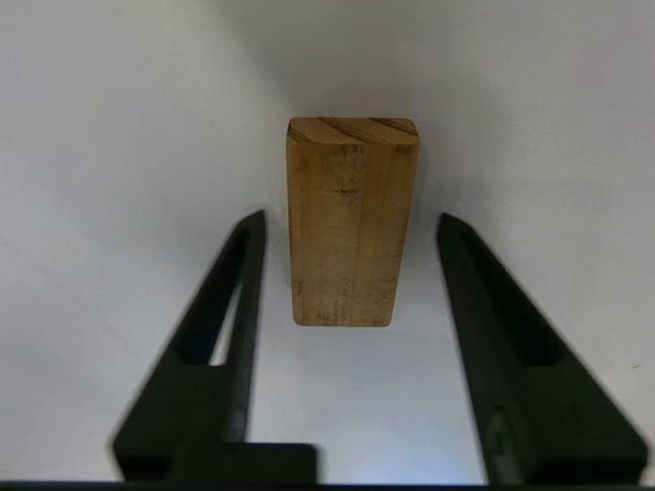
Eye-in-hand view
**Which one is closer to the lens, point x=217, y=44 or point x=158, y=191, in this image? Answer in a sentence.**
I'd say point x=217, y=44.

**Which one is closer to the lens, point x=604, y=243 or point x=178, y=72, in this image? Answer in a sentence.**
I'd say point x=178, y=72.

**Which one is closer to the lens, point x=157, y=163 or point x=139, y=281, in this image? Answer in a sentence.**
I'd say point x=157, y=163.

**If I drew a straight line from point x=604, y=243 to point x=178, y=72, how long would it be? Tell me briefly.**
Estimated: 17.5cm.

